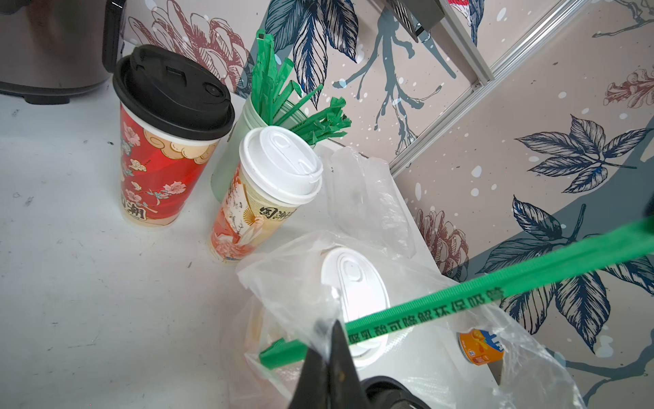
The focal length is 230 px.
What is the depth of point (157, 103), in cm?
16.8
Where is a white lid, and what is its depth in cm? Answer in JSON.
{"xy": [280, 162], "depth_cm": 20.9}
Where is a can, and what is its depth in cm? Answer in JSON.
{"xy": [482, 350], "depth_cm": 49.8}
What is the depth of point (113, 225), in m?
0.260
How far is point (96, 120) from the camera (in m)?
0.315
